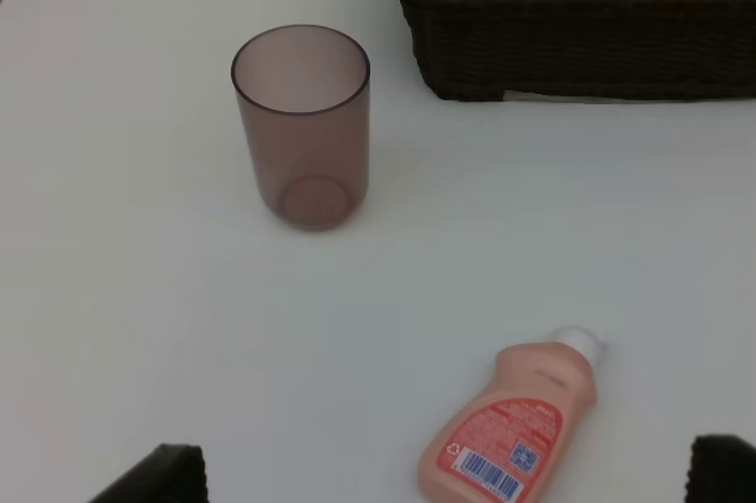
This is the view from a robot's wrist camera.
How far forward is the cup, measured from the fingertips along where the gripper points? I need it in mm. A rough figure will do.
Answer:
Looks like 279 mm.
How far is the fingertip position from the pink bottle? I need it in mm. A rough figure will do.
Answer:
246 mm in a straight line.
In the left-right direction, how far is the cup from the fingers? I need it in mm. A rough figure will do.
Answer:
It's 61 mm left.
